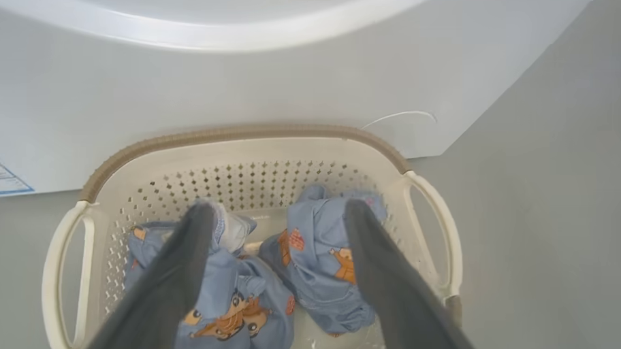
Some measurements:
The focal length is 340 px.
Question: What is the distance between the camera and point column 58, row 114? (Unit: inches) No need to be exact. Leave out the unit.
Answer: 9

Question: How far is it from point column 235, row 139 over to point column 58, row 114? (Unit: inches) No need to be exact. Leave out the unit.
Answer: 6

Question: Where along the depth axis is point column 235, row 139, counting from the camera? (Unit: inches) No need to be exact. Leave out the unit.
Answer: 12

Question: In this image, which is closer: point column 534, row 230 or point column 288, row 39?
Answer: point column 288, row 39

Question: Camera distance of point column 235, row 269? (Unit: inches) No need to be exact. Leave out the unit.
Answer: 10

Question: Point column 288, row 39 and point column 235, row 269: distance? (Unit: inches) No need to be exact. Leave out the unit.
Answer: 7

